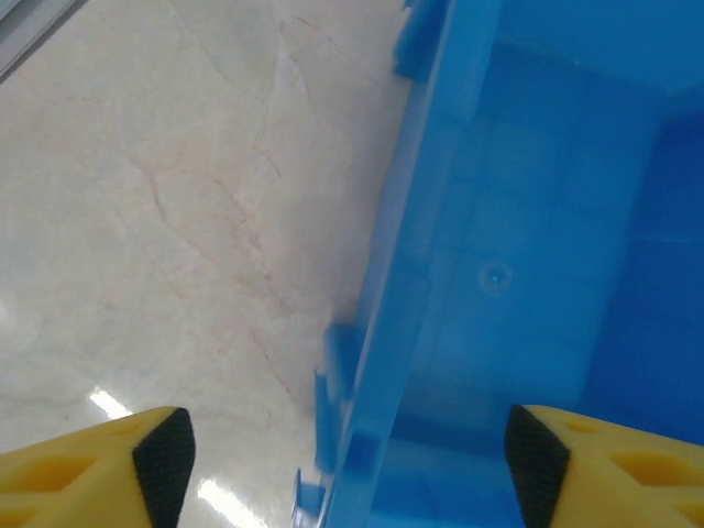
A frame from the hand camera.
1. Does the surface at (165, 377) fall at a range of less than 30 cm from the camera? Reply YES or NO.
YES
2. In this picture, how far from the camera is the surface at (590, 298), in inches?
approx. 8.7 in
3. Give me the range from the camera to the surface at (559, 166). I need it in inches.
approx. 8.4 in
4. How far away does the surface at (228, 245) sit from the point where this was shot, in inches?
approx. 8.1 in
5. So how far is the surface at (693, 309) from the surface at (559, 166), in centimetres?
approx. 8.6 cm
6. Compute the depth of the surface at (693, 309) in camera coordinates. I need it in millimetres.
approx. 177 mm
